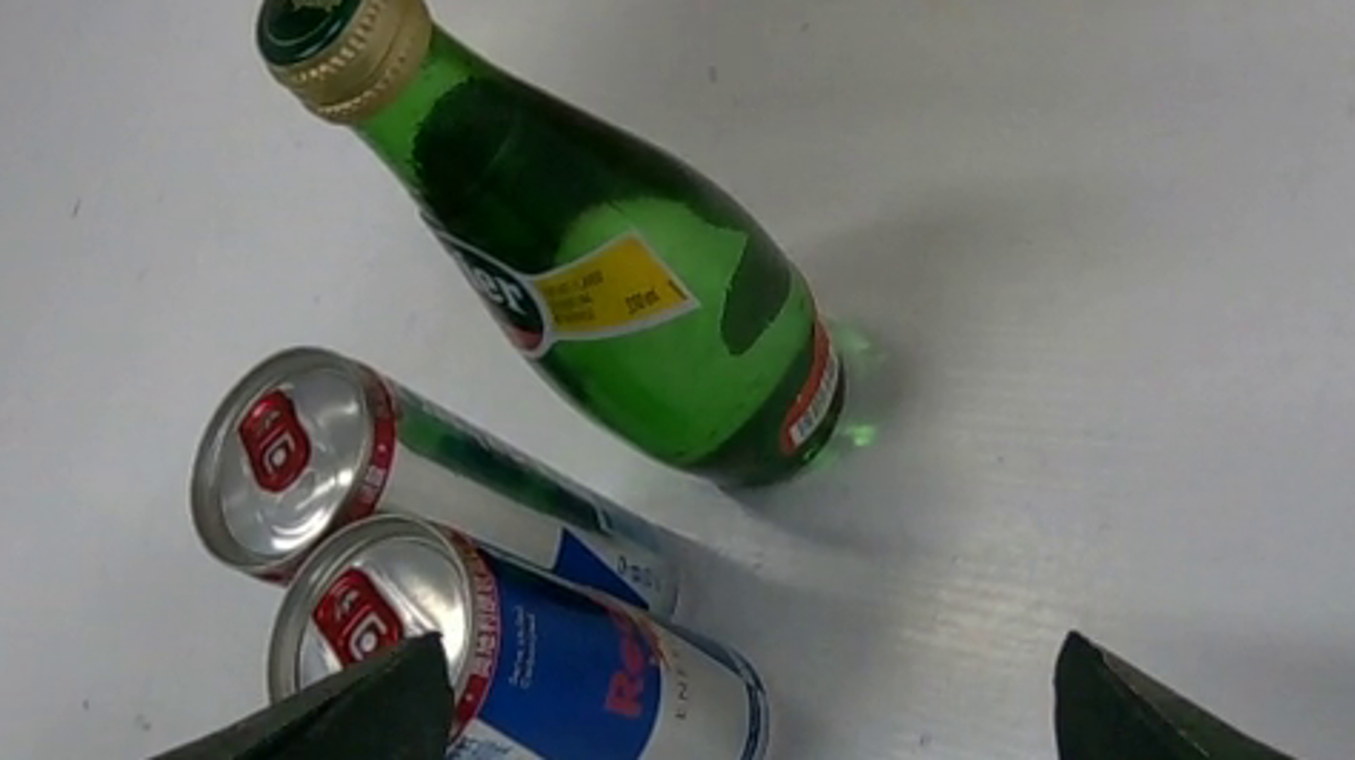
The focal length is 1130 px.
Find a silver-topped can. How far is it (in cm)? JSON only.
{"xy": [587, 701], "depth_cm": 23.9}
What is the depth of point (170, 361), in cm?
48.5
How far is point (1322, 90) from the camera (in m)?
0.304
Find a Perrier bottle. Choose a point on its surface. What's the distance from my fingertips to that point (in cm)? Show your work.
Where the fingertips would meet: pixel (746, 671), depth ≈ 14.9 cm
Perrier bottle: pixel (621, 267), depth ≈ 24.1 cm
Ahead = object depth - fingertip depth = 24.1 - 14.9 = 9.2 cm
Right of the fingertips ≈ -3.0 cm
Down from the fingertips ≈ -7.5 cm
Total distance = sqrt(ahead^2 + right^2 + down^2) = sqrt(9.2^2 + (-3.0)^2 + (-7.5)^2) = 12.2 cm
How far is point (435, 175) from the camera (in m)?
0.216
